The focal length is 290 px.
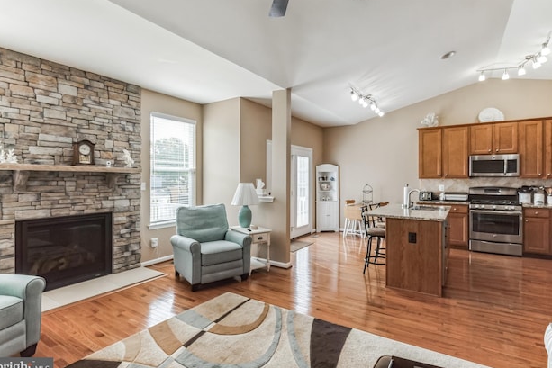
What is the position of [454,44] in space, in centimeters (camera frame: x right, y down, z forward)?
(249, -195, 398)

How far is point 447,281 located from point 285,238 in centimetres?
229

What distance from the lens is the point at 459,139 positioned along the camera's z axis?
5.61 m

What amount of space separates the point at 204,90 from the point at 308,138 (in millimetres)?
3130

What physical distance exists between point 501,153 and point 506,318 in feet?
12.2

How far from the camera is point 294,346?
90.2 inches

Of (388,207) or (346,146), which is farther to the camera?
(346,146)

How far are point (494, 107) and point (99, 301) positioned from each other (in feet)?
24.0

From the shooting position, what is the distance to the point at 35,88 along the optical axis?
3.32m

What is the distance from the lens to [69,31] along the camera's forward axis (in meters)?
2.72

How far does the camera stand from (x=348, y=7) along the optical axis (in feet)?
9.04

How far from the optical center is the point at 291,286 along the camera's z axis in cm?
362

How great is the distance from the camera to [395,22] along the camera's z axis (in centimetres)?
314

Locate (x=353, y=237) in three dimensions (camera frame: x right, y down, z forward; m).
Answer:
(1.79, 1.25, 6.58)

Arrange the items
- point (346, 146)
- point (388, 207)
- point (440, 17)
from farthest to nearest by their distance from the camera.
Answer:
point (346, 146), point (388, 207), point (440, 17)

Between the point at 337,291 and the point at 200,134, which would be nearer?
the point at 337,291

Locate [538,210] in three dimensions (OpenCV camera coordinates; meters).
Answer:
(4.50, 0.45, 4.85)

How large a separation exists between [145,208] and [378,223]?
3.90m

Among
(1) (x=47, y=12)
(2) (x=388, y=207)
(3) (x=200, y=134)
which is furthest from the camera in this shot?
(3) (x=200, y=134)

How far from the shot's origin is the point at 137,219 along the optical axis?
14.2 ft

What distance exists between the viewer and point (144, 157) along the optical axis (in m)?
4.45

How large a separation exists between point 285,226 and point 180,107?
272 cm
